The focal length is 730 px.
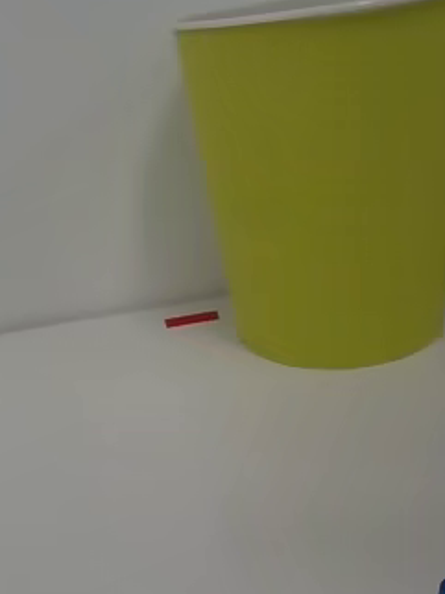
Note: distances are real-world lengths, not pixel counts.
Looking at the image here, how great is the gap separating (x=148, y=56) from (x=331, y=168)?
0.214 metres

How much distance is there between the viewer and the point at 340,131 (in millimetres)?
439

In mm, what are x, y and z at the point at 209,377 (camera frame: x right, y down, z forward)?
(-10, 59, 526)

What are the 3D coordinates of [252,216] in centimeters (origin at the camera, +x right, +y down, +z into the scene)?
(1.8, -5.1, 48.7)

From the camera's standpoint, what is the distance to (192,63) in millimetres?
464

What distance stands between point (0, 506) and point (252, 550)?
0.158 m

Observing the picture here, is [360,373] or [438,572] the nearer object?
[438,572]

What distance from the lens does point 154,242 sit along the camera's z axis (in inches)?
25.29

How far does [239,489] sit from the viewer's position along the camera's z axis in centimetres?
40.0

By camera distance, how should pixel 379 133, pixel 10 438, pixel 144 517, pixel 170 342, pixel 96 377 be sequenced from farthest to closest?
pixel 170 342
pixel 96 377
pixel 10 438
pixel 379 133
pixel 144 517

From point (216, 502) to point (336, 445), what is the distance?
0.084 m

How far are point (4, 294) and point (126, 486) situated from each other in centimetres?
29.0

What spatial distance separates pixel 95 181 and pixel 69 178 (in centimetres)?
2.1

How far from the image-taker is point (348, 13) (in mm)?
404

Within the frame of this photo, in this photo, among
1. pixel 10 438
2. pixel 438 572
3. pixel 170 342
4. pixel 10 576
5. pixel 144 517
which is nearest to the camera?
pixel 438 572

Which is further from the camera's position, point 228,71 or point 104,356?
point 104,356

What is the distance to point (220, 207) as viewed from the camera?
510 mm

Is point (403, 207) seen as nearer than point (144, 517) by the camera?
No

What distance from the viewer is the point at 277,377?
514mm

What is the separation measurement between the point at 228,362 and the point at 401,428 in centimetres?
15.2

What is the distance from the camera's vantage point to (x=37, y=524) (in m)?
0.389

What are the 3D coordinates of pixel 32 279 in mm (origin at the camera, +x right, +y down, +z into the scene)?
(-168, -15, 640)

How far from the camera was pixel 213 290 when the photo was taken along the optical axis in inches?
26.19
